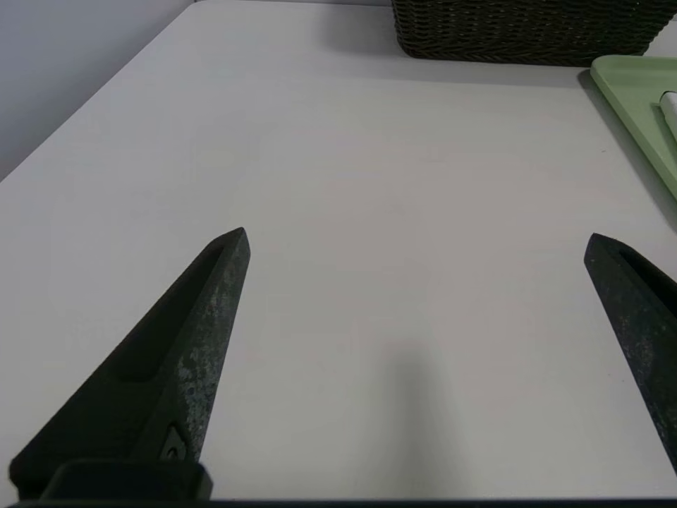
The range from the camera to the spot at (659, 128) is 32.8 cm.
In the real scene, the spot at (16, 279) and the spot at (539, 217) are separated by 28.4 cm, point to point.
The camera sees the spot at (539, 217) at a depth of 26.3 cm.
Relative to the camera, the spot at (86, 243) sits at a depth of 26.0 cm.
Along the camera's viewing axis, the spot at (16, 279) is 24.2 cm out.
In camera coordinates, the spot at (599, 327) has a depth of 20.4 cm.
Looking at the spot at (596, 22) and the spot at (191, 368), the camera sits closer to the spot at (191, 368).
